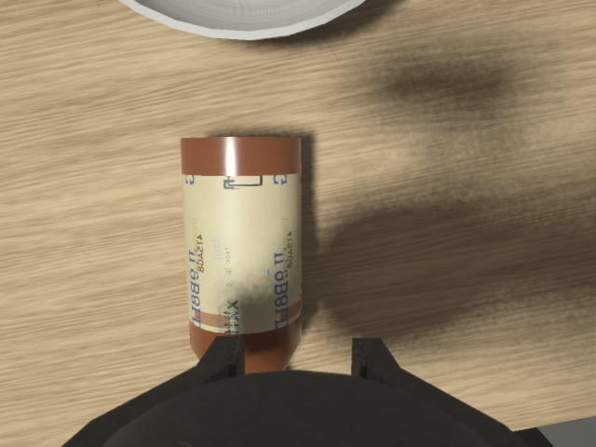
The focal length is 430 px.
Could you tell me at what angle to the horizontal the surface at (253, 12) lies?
about 46 degrees
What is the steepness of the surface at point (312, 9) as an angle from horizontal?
about 58 degrees
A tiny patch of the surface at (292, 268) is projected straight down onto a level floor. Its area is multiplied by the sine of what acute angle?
about 31 degrees
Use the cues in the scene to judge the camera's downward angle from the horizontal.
about 80 degrees
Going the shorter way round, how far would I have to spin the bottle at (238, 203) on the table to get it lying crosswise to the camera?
about 90 degrees
